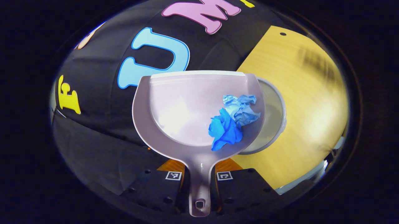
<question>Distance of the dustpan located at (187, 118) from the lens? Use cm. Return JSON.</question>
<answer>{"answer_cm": 14}</answer>
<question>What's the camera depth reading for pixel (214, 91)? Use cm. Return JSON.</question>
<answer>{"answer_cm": 14}</answer>
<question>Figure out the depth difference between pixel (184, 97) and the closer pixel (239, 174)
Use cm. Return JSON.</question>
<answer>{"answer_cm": 8}</answer>
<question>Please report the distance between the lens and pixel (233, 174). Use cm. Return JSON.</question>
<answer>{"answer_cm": 7}</answer>
